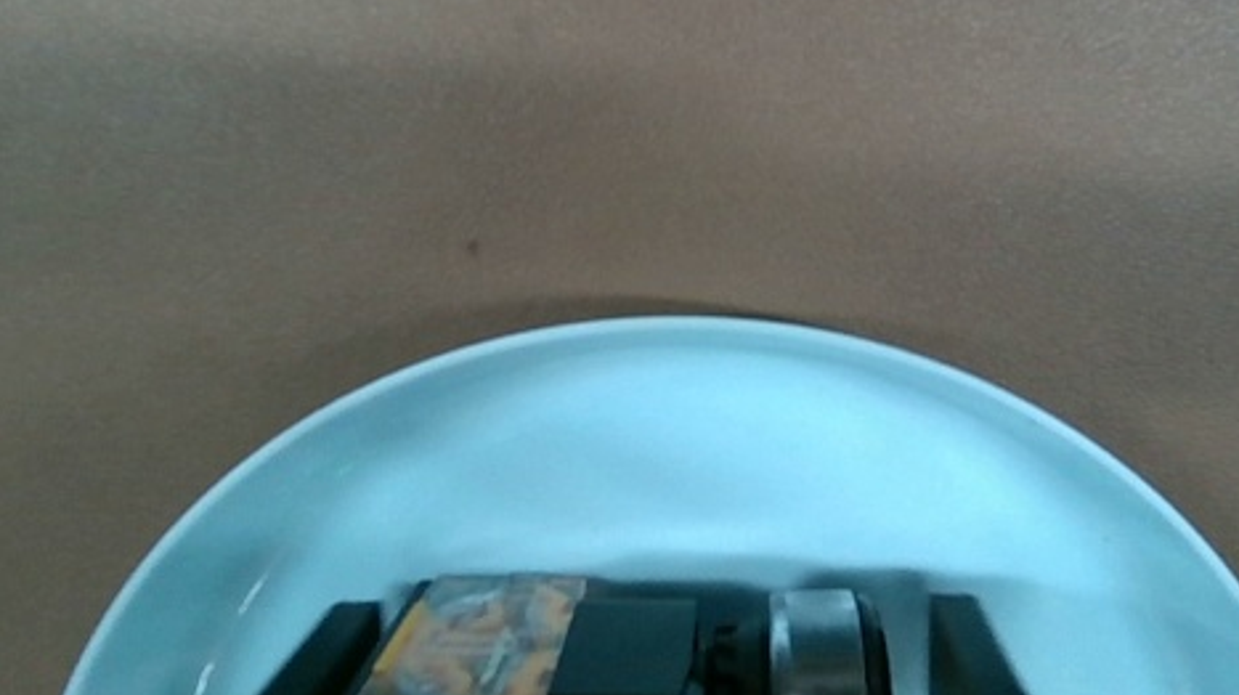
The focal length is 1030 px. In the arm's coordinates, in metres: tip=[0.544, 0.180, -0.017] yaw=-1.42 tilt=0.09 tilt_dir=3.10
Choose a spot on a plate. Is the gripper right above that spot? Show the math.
Plate: pixel (643, 446)
Going straight down, the gripper lands at: (660, 628)
Gap right in the picture ≈ 0.000 m
Gap up in the picture ≈ 0.035 m
Picture right, in the arm's axes = (cos(yaw), sin(yaw)) = (cos(-1.42), sin(-1.42)) = (0.150, -0.989)
Picture up, in the arm's axes = (-sin(yaw), cos(yaw)) = (0.989, 0.150)
Move = gap right × picture right + gap up × picture up = 0.000 × (0.150, -0.989) + 0.035 × (0.989, 0.150) = (0.035, 0.005) m
Goal = tip + move = (0.544, 0.180) + (0.035, 0.005) = (0.579, 0.185) m
Length of the move = √(0.035² + 0.005²) = 0.035 m
Lined up (within 0.02 m)? 0.035 ≥ 0.02, so no
